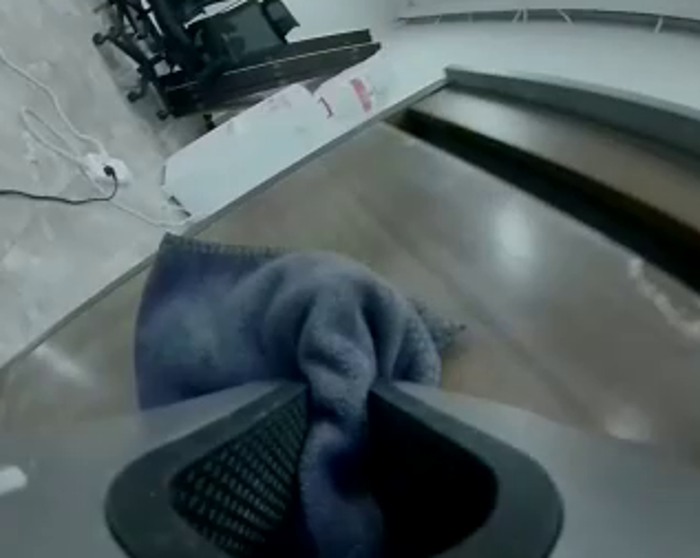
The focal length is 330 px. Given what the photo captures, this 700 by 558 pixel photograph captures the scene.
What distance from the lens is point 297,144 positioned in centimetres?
146.1

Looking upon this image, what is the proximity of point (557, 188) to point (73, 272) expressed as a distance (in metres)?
0.898

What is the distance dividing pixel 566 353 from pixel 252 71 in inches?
101.17

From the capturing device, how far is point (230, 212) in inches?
9.97

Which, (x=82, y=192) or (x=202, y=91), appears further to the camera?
(x=202, y=91)

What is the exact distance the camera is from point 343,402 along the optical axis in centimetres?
10.0

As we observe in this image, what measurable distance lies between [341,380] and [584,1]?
2.517 m

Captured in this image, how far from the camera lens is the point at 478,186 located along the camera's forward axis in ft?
0.523

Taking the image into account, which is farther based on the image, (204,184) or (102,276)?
(204,184)

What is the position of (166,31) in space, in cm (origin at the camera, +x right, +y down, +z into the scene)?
(-96.1, -124.2, 127.2)

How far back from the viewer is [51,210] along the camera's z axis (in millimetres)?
634

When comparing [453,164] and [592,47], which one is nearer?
[453,164]

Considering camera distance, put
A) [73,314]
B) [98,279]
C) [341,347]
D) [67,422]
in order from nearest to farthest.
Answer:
[341,347] < [67,422] < [73,314] < [98,279]

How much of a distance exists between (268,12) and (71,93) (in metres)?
1.483

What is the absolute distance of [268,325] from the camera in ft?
0.371

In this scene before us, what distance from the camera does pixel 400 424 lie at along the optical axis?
9.1 centimetres

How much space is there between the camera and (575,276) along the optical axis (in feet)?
0.360

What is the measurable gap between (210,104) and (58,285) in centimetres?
203.9

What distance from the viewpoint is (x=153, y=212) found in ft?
3.847

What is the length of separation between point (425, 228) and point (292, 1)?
3.834m

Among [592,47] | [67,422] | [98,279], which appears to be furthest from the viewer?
[592,47]

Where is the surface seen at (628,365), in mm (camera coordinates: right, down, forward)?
(84, 29, 85)

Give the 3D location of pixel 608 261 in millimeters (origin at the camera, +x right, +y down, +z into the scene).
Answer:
(96, -3, 107)
